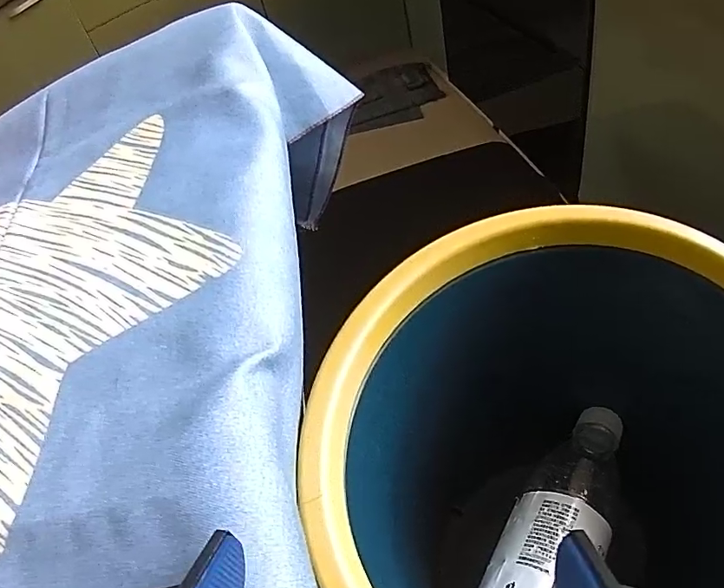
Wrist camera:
Query: How much distance lies between the spot at pixel (519, 173) and the spot at pixel (4, 323), point to point in cm? Reply in plain English.
Result: Straight-line distance, the spot at pixel (519, 173) to the spot at pixel (4, 323): 115.2 centimeters.
Query: If I'm looking through this camera, how far away is the spot at pixel (4, 323) in cm? Use a full sentence.
Result: In this image, the depth of the spot at pixel (4, 323) is roughly 21.4 centimeters.
Query: how far between the spot at pixel (341, 556) and the spot at pixel (144, 519)
Use cm. Use a full sentence.
Result: The spot at pixel (341, 556) and the spot at pixel (144, 519) are 6.6 centimeters apart.
Query: How far does the camera sit from the spot at pixel (360, 194) in cm? Use a full sentence.
Result: Along the camera's viewing axis, the spot at pixel (360, 194) is 126.9 centimeters out.
Query: Need to know the nearer one: the spot at pixel (341, 556) or the spot at pixel (144, 519). Use a full sentence.
Result: Comparing the spot at pixel (341, 556) and the spot at pixel (144, 519), the smaller distance from the camera belongs to the spot at pixel (144, 519).
Query: Range to the spot at pixel (519, 173) in cm? Use a full sentence.
Result: The distance between the lens and the spot at pixel (519, 173) is 119.4 centimeters.
Query: Camera-to-spot at pixel (230, 146) range in cm? Use a full sentence.
Result: The camera sees the spot at pixel (230, 146) at a depth of 24.7 centimeters.
